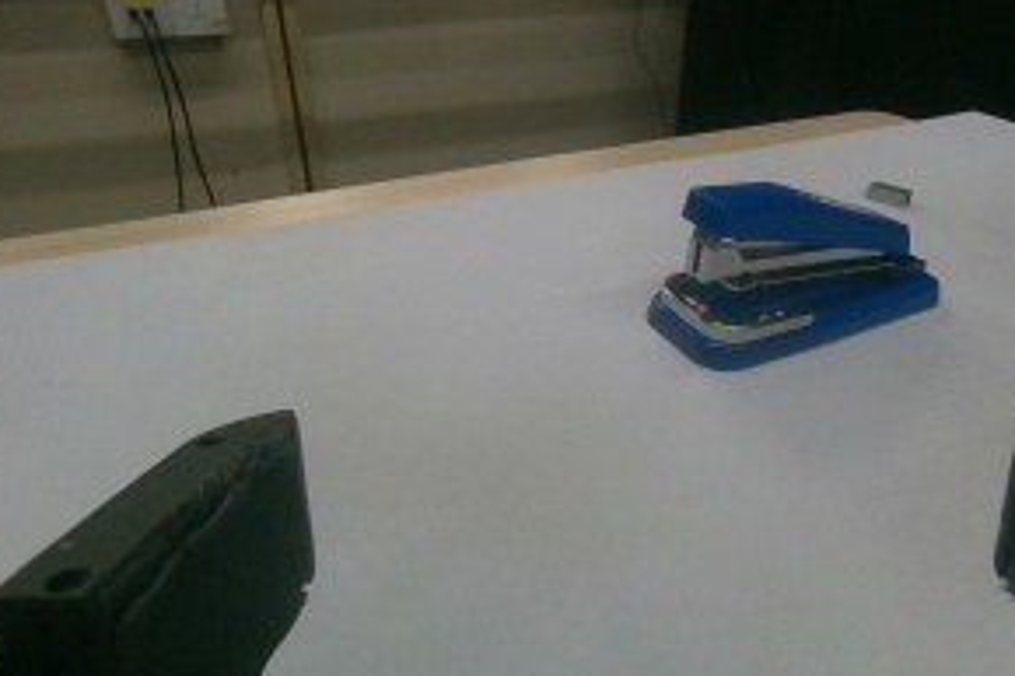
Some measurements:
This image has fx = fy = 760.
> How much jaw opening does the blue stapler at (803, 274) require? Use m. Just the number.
0.069
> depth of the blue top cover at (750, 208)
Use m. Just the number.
0.286
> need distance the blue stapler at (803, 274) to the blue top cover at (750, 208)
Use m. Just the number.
0.044
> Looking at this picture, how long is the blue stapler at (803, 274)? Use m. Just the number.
0.109
